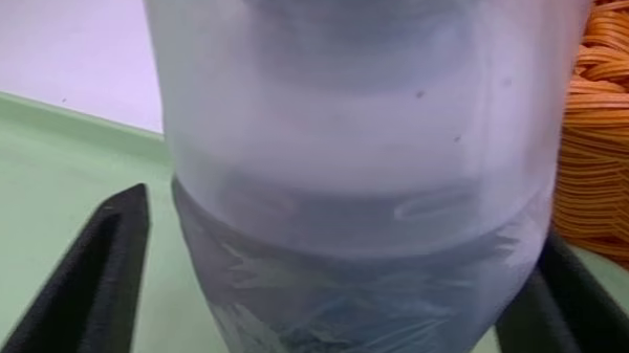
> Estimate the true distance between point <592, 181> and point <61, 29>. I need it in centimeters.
about 24 centimeters
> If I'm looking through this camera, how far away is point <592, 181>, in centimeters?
about 16 centimeters
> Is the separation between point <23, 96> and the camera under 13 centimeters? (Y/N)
N
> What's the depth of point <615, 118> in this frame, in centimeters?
about 12 centimeters
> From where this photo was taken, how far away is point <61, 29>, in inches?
about 12 inches
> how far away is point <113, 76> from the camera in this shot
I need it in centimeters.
about 28 centimeters
